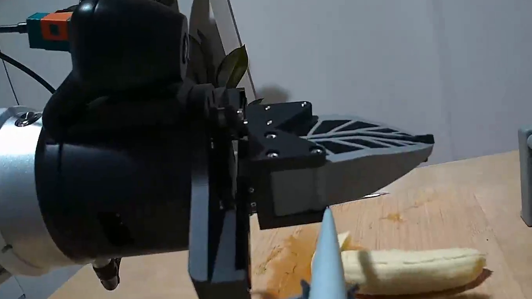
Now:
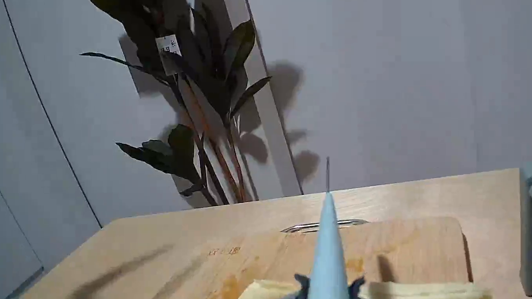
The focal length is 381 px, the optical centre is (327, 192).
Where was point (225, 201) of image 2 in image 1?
hidden
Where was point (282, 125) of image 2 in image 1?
hidden
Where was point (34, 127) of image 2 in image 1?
hidden
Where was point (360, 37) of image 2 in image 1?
[343, 63]
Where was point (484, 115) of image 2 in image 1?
[459, 130]
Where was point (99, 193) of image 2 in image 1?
hidden
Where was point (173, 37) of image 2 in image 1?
hidden
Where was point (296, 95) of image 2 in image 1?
hidden
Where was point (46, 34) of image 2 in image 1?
[35, 58]
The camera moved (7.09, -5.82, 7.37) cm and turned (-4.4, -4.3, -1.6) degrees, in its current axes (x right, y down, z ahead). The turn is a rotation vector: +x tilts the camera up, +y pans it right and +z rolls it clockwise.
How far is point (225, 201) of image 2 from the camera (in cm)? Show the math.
In image 1: hidden, so can't triangulate
Estimated depth ≈ 150.4 cm
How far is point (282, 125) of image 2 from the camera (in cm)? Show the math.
In image 1: hidden, so can't triangulate
Estimated depth ≈ 166.0 cm
